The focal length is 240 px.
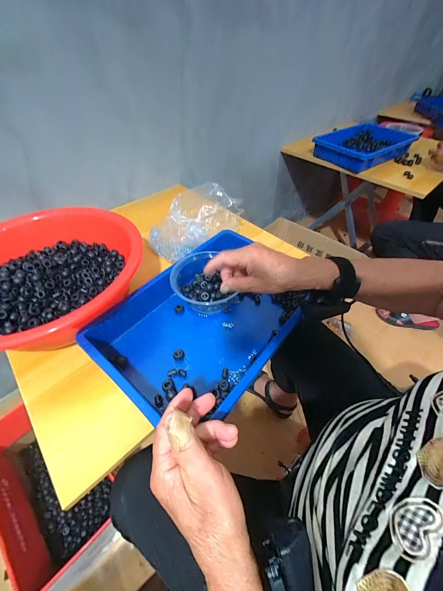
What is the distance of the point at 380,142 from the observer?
1.008 m

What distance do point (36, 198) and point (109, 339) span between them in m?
0.459

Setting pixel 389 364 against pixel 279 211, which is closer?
pixel 389 364

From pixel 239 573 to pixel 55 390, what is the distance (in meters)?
0.334

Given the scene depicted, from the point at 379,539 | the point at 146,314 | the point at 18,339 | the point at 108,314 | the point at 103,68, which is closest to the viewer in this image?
the point at 379,539

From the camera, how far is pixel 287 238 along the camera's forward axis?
121.2 centimetres

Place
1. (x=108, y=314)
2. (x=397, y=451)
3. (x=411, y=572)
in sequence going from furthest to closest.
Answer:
(x=108, y=314) > (x=397, y=451) > (x=411, y=572)

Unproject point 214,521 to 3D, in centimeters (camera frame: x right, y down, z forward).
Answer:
(-0.5, 16.7, 17.7)

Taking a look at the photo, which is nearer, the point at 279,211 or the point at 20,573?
the point at 20,573

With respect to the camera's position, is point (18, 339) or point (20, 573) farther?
point (20, 573)

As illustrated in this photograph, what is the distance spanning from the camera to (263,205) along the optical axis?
4.501 feet

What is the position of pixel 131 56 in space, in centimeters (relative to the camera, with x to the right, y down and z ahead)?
(-22.3, -58.9, 58.9)

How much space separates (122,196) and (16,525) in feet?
2.857

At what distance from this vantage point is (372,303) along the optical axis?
349 millimetres

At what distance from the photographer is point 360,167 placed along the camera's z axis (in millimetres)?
881

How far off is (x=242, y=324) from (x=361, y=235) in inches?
60.38

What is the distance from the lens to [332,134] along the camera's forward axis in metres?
0.973

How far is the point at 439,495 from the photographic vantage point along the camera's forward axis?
0.149 meters

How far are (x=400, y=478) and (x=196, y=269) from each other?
0.413 m

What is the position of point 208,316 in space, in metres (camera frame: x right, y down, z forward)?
(-0.025, 0.041, 0.455)

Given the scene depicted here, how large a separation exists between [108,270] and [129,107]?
50.5 cm

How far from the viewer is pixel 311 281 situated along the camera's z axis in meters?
0.314

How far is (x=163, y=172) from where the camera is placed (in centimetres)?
83.3
